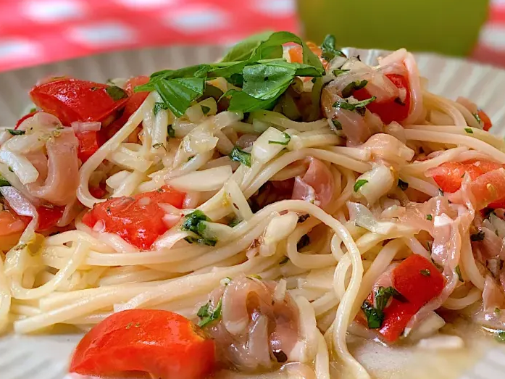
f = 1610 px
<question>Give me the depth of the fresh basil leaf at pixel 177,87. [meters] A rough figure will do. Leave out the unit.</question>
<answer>0.53</answer>
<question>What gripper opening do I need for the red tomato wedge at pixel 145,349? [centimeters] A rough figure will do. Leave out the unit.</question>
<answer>2</answer>
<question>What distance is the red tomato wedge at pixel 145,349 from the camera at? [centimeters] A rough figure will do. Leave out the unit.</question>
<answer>45</answer>
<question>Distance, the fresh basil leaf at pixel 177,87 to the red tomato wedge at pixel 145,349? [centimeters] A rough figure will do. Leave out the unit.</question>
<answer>10</answer>
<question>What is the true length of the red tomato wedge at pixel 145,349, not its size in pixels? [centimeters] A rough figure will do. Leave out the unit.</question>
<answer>4</answer>
